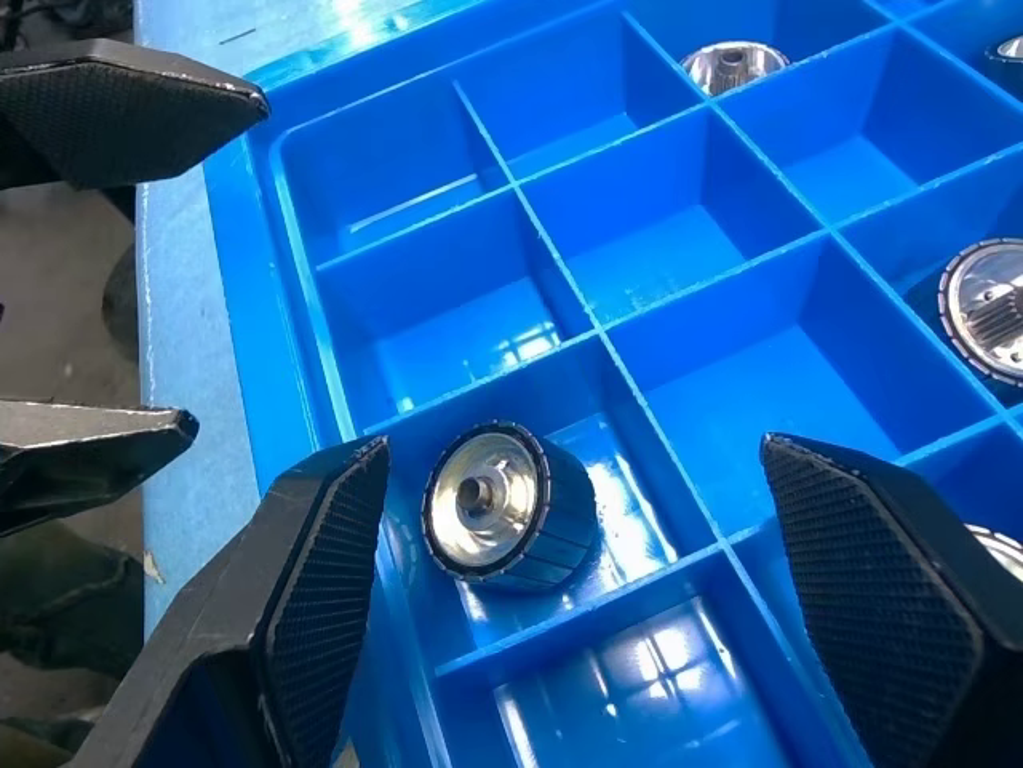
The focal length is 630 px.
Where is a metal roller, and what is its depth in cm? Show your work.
Location: (509, 504)
Edges: (425, 491), (595, 521)
Size in pixels = √((595 - 425)² + (521 - 491)²) = 173 px
Actual size ≈ 3.8 cm
Distance = focal length × actual size / size in pixels = 630 × 3.8 / 173 = 13.8 cm
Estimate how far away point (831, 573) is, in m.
0.084
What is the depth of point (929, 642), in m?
0.064
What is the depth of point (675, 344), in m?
0.151
